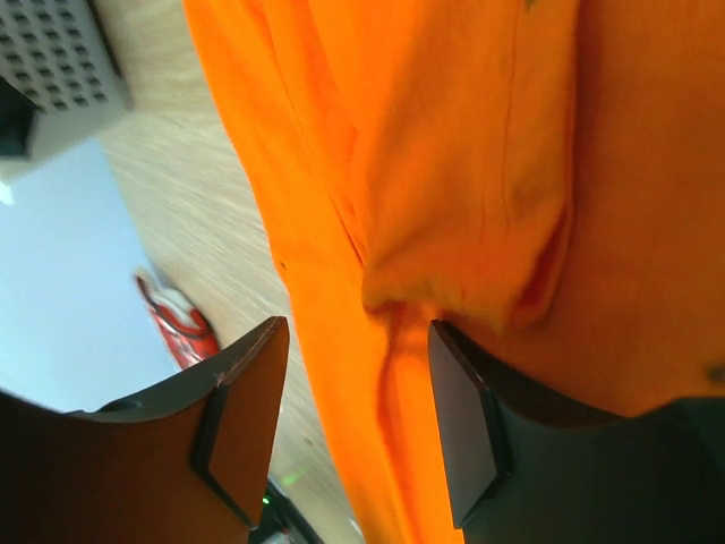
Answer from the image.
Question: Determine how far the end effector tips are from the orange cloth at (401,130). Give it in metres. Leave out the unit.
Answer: 0.067

